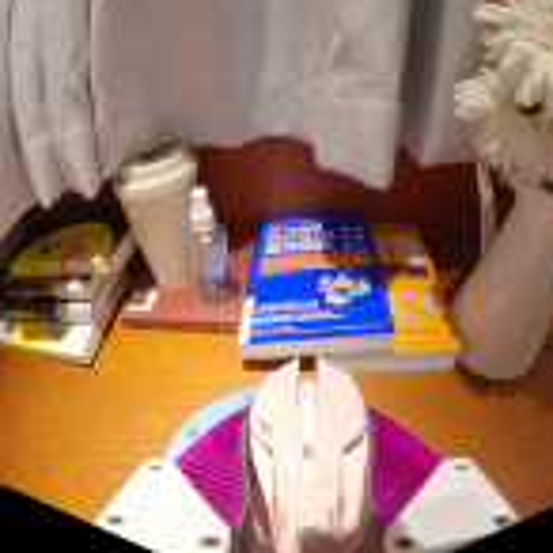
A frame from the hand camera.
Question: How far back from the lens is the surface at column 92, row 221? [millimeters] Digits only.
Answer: 405

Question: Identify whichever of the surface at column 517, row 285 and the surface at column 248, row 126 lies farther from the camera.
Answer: surface at column 248, row 126

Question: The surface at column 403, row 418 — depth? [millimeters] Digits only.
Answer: 278

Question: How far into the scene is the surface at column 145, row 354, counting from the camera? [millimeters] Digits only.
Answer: 353

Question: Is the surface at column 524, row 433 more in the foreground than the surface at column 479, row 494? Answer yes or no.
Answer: No

